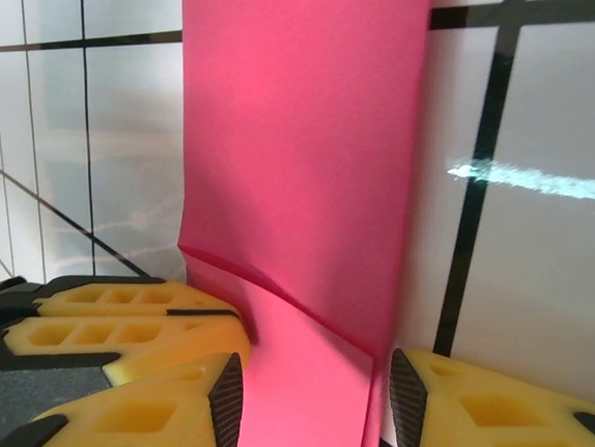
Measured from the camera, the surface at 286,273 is 11.7 centimetres away.
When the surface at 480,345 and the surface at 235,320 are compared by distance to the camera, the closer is the surface at 480,345.
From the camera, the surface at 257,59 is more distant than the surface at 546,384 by 3.9 centimetres.
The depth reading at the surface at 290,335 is 11.8 centimetres.
